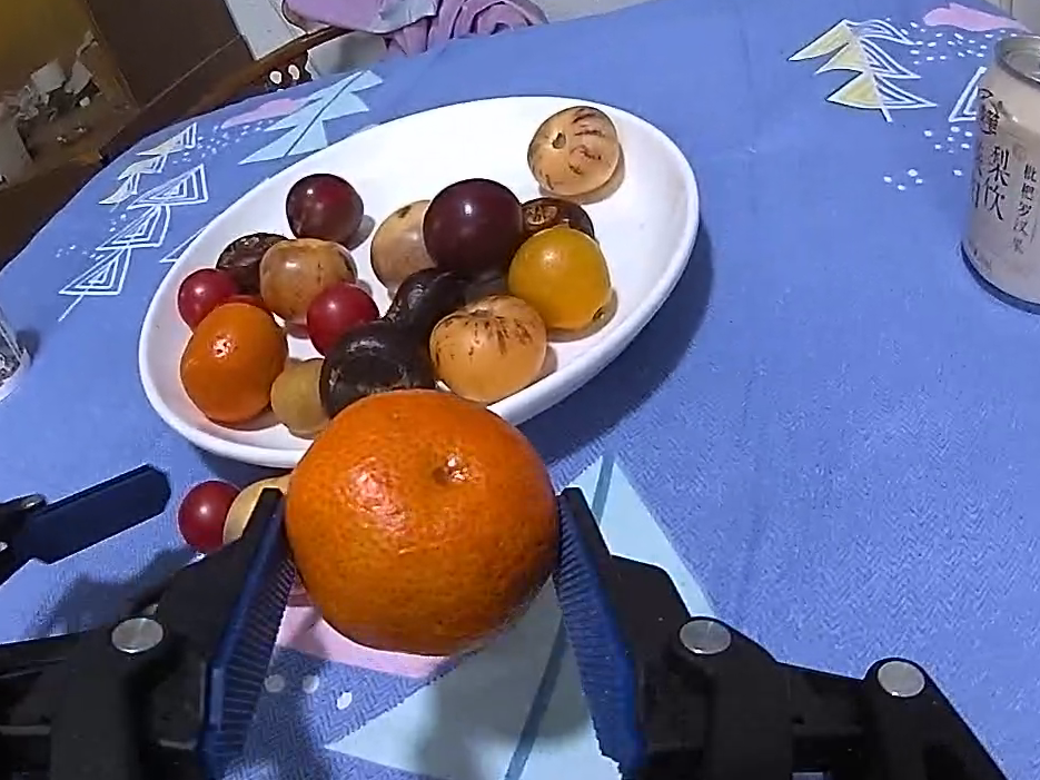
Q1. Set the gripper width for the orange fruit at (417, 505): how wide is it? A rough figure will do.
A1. 4 centimeters

